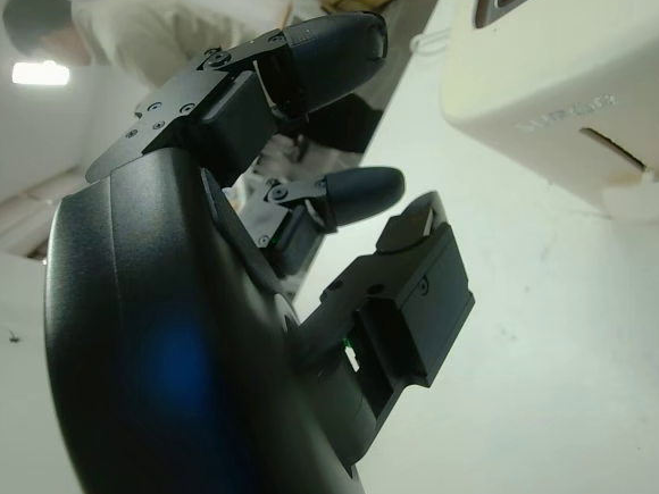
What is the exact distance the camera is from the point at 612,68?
0.114 m

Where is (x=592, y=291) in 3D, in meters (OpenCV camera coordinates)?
(0.173, 0.029, 0.233)

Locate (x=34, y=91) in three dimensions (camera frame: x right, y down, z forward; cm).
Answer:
(-284.0, -150.0, 300.9)

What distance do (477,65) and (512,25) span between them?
20 millimetres

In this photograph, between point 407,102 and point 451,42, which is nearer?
point 451,42

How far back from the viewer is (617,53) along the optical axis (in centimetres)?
11.1

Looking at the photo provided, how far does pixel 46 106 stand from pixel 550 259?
446.1 cm

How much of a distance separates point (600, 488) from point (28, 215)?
468.9 cm

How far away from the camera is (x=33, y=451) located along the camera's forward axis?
1.847 m

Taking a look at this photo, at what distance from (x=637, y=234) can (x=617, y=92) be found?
5.74 inches

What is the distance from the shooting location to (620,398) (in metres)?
0.204

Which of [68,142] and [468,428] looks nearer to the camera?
[468,428]

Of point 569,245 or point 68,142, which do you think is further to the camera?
point 68,142

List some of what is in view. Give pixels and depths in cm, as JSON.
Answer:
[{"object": "toaster", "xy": [591, 76], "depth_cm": 11.8}]

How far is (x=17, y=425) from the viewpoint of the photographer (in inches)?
74.81

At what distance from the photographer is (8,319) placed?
2.363m

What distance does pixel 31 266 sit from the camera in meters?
2.824

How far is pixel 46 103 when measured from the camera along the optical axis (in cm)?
318.4
